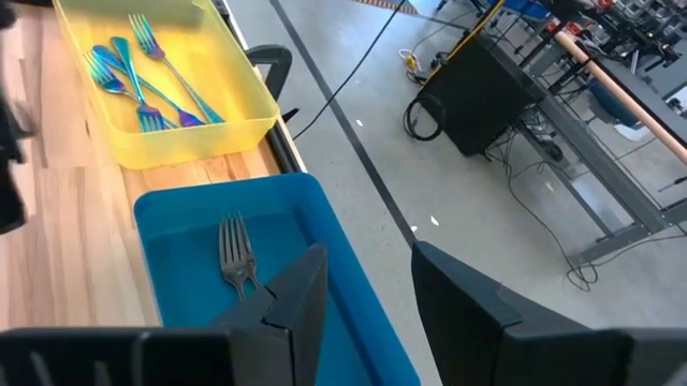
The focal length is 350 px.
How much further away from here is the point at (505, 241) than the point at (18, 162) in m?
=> The point at (505, 241) sits 1.85 meters further back.
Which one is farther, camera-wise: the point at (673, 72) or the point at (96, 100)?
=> The point at (673, 72), it's more distant.
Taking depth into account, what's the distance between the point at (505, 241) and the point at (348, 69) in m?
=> 1.48 meters or so.
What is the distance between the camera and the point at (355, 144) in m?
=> The depth is 1.93 meters.
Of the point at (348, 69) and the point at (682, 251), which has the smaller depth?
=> The point at (348, 69) is the nearer one.
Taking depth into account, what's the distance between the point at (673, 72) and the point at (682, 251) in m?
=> Somewhere around 1.79 meters.
